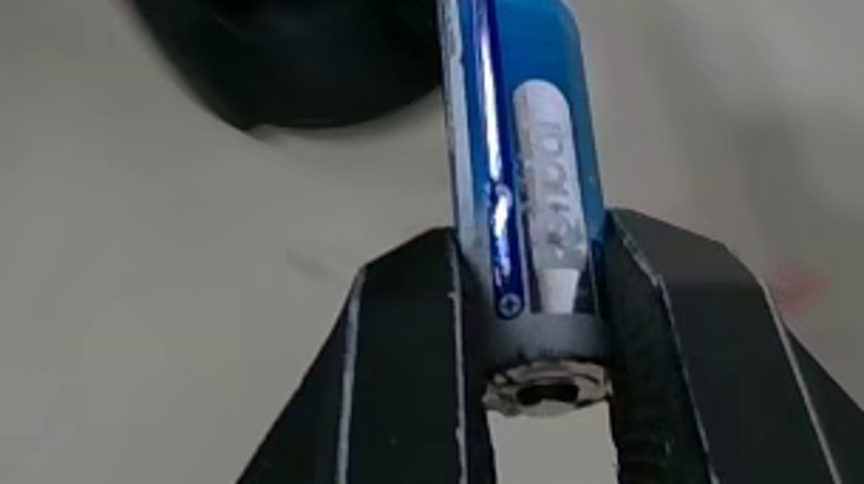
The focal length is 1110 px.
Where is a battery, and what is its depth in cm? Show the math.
Location: (514, 69)
Edge pixels: (452, 165), (594, 154)
Apparent size = sqrt((594 - 452)**2 + (165 - 154)**2) = 142 px
True size ~ 1.3 cm
Distance = focal length * true size / apparent size = 1110 * 1.3 / 142 = 10.2 cm
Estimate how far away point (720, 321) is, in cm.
7.6
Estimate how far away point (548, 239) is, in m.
0.094
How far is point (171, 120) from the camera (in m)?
0.160
